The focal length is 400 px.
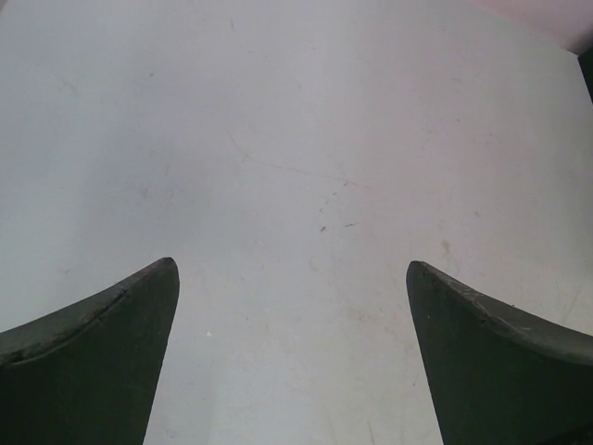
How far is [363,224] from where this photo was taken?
16.87 inches

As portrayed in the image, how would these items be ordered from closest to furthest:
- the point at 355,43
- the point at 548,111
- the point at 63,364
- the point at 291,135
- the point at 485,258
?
the point at 63,364 < the point at 291,135 < the point at 485,258 < the point at 355,43 < the point at 548,111

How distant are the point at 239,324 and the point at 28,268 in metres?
0.173

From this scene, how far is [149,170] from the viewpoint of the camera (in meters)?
0.368

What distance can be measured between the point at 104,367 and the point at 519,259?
0.511m

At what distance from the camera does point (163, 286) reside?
0.134 m

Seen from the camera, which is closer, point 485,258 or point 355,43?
point 485,258

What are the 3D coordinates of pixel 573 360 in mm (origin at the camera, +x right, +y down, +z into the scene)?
(43, 21, 62)

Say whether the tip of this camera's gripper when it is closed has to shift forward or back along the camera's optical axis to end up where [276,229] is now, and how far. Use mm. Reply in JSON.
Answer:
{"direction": "forward", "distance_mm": 242}

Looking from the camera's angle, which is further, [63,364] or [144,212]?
[144,212]

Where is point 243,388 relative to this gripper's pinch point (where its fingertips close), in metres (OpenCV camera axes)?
(-0.042, 0.122, 0.184)

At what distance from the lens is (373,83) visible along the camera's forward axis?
1.654 feet

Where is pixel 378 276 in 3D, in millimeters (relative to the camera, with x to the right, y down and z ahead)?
(85, 56, 414)

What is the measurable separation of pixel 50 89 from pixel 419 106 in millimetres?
417

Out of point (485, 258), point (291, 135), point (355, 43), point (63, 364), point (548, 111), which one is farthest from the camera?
point (548, 111)

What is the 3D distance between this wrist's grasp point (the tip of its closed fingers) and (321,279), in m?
0.245

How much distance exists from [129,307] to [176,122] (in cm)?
31.9

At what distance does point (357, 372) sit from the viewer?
1.222 feet

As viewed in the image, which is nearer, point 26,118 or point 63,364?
point 63,364

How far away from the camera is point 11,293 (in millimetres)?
299

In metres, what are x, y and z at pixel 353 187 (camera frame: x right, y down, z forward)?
(0.063, -0.038, 0.440)

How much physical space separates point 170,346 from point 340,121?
0.302 m

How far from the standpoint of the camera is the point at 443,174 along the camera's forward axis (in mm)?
493

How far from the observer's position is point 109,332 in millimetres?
95

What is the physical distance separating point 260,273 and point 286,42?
0.284 metres

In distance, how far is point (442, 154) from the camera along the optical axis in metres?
0.504

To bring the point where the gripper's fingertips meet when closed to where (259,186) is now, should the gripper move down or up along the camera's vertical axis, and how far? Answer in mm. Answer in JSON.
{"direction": "up", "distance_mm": 54}
